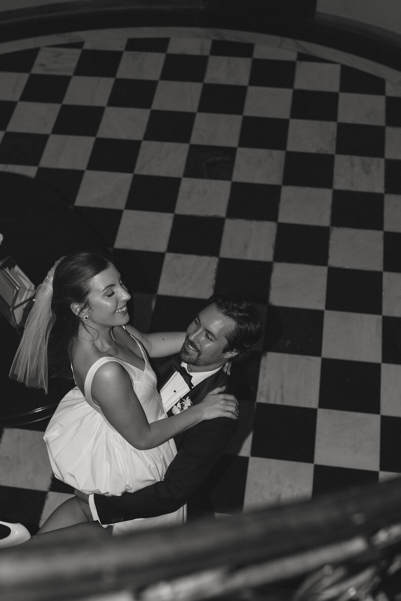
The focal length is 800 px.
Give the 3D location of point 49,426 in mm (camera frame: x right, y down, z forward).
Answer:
(-683, 569, 3622)

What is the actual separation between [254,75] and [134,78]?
101 centimetres

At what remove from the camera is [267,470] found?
4.47m

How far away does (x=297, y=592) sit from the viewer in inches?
52.7

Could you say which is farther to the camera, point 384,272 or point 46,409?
point 384,272

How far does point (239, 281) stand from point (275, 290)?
0.25 meters

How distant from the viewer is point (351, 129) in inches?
247

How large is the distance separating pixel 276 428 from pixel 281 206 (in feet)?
5.89

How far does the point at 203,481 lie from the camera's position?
4.20 metres

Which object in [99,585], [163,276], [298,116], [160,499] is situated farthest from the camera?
[298,116]

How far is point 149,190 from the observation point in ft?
19.2

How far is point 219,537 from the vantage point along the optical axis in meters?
1.11

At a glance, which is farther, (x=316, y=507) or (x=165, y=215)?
(x=165, y=215)

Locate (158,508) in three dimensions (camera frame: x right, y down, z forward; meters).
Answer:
(-0.18, 0.89, 3.46)

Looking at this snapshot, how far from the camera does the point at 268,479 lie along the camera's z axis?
444 cm

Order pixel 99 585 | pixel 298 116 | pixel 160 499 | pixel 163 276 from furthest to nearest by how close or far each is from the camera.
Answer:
1. pixel 298 116
2. pixel 163 276
3. pixel 160 499
4. pixel 99 585

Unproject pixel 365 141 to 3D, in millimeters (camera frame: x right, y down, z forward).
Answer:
(1262, -1217, 6169)

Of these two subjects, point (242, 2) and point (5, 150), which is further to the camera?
point (242, 2)

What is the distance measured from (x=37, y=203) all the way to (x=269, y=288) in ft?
5.32

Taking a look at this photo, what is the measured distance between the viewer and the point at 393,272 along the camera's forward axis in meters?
5.36

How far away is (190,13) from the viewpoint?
24.1ft

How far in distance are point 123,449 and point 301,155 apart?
3316 mm

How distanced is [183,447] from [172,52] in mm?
4512
